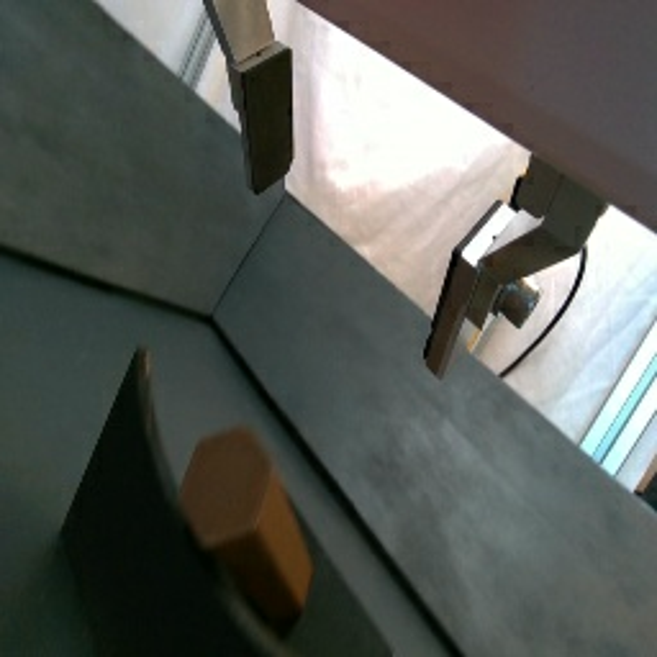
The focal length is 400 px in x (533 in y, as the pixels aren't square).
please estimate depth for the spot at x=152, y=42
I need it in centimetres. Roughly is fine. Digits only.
90
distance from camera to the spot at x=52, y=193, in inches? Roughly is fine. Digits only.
13
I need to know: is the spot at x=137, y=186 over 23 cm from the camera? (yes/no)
yes
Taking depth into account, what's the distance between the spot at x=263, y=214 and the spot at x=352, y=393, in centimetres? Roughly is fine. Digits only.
26
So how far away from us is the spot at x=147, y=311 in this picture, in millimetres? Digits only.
395
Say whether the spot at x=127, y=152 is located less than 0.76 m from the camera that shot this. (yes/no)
yes
